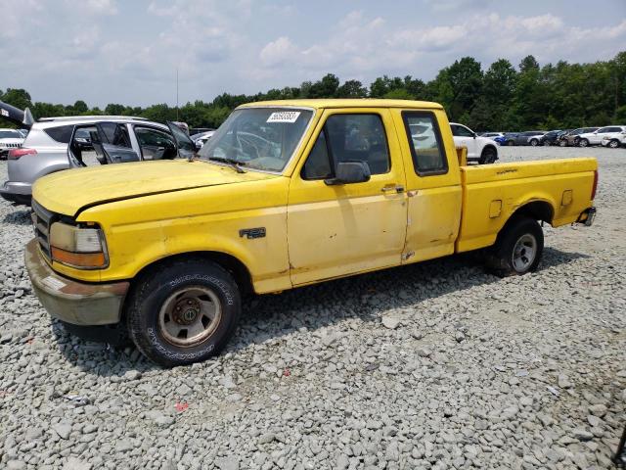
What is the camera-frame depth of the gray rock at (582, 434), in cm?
308.8
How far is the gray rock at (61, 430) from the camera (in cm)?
308.2
